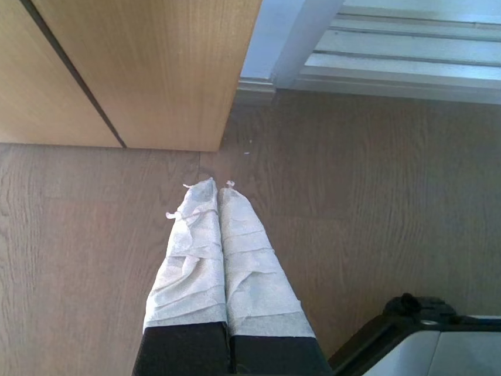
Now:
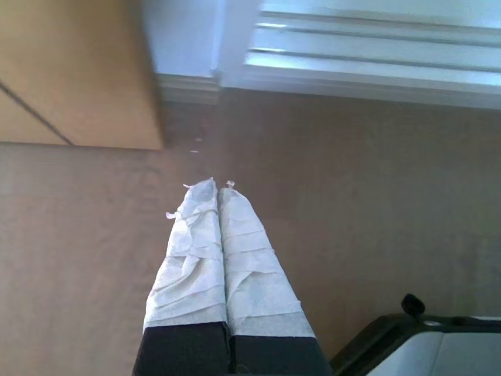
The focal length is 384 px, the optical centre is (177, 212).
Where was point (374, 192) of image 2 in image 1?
[426, 192]
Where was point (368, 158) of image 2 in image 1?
[420, 158]
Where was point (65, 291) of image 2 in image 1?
[120, 295]
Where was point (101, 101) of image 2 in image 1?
[181, 105]
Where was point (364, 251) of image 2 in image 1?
[417, 251]
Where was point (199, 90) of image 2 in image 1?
[253, 91]
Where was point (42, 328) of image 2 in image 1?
[97, 332]
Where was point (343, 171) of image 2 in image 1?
[394, 171]
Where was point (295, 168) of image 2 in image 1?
[347, 168]
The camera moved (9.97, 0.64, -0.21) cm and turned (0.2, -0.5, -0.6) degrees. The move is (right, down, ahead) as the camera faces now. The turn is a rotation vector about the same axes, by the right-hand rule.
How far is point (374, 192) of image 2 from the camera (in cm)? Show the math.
In image 1: (426, 192)
Lens distortion: small
Corrected for the turn = (426, 192) rotated by (-0.2, 0.5, 0.6) degrees = (431, 196)
Parallax in x = 431 - 374 = 57 px
Pixels from centre = 431 - 177 = 254 px
Depth = (focal length * move right - pixels from centre * move ahead) / parallax = (384 * 9.97 - 254 * (-0.21)) / 57 = (3828.48 - (-53.34)) / 57 = 3881.82 / 57 = 68.1 cm
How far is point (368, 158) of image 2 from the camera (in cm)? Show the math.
In image 1: (420, 158)
Lens distortion: small
Corrected for the turn = (420, 158) rotated by (-0.2, 0.5, 0.6) degrees = (425, 162)
Parallax in x = 425 - 368 = 57 px
Pixels from centre = 425 - 177 = 248 px
Depth = (focal length * move right - pixels from centre * move ahead) / parallax = (384 * 9.97 - 248 * (-0.21)) / 57 = (3828.48 - (-52.08)) / 57 = 3880.56 / 57 = 68.1 cm
